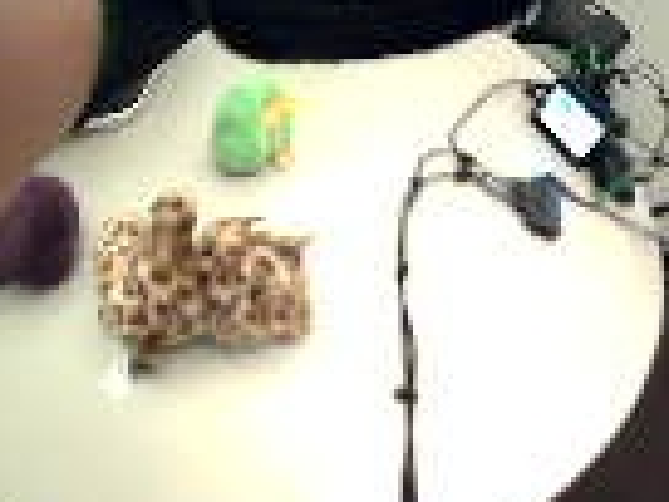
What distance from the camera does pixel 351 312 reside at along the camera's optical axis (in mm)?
335

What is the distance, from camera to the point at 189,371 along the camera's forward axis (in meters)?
0.289

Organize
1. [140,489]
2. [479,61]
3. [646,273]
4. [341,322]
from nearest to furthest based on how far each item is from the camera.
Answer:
[140,489]
[341,322]
[646,273]
[479,61]

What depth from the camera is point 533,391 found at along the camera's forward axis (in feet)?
1.030

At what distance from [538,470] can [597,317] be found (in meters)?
0.206

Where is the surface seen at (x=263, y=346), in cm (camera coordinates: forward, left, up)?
(30.9, 5.7, -7.2)

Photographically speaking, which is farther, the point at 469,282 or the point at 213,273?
the point at 469,282

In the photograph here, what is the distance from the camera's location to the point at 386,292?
1.154 feet

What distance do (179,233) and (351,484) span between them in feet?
0.673

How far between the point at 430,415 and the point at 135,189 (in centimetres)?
35.3

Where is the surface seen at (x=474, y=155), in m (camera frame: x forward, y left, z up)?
(0.512, -0.175, 0.134)

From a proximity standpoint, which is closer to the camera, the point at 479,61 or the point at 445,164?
the point at 445,164

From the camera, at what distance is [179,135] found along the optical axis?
444 millimetres

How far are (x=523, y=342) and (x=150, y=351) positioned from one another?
319 millimetres

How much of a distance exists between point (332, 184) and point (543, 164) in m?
0.325

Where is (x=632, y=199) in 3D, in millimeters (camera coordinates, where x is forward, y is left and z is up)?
(523, -451, 115)

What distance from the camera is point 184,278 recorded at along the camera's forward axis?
0.256 m

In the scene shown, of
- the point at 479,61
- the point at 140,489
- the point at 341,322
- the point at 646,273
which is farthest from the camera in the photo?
the point at 479,61

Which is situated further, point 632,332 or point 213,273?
point 632,332

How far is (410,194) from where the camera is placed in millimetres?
429

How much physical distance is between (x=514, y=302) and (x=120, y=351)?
1.172ft

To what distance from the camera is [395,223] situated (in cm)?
40.9

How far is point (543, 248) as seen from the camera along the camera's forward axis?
1.406 ft
